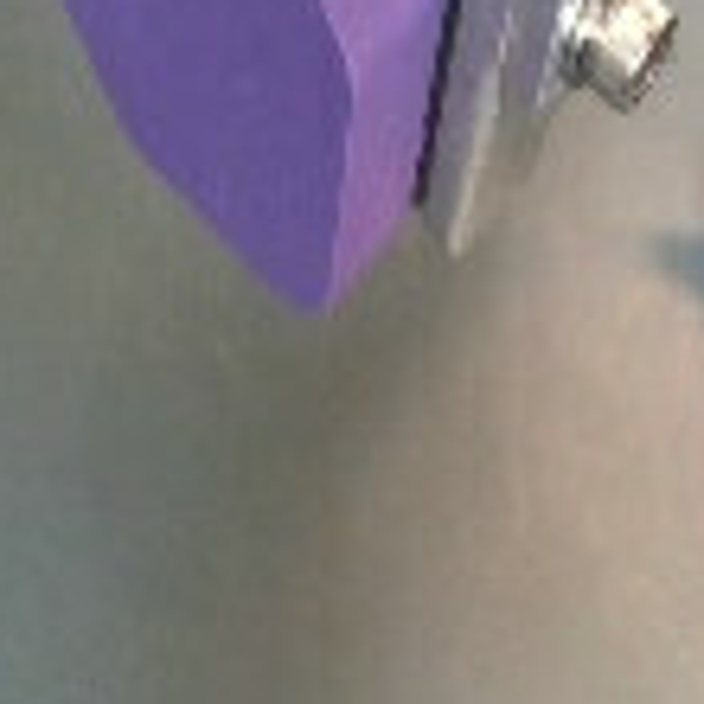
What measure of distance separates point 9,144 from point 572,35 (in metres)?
0.163

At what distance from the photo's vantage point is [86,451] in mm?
210

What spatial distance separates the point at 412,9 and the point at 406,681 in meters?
0.112

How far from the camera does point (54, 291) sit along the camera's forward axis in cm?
22.4

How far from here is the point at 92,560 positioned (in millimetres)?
201

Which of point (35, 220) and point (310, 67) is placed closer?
point (310, 67)

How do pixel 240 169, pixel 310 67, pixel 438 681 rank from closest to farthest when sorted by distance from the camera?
1. pixel 310 67
2. pixel 240 169
3. pixel 438 681

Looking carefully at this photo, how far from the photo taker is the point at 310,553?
208mm

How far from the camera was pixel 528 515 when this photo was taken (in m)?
0.217

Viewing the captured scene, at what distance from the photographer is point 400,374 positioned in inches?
8.92

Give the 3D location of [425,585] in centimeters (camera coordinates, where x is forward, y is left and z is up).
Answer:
(20.8, -1.4, -3.5)

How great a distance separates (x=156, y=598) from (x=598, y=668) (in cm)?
8.7

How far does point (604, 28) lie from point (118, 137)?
0.154m

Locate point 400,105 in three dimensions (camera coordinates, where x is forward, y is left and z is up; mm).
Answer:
(128, -6, 24)

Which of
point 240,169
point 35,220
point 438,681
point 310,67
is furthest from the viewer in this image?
point 35,220

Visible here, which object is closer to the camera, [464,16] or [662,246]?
[464,16]

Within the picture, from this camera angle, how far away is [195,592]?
0.201 metres

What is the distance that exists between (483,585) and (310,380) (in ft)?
0.160

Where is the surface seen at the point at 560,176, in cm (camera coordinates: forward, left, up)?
(25.5, -5.2, 3.3)

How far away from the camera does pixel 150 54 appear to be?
14.2 cm

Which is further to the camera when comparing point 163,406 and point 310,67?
point 163,406

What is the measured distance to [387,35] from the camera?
0.117 m
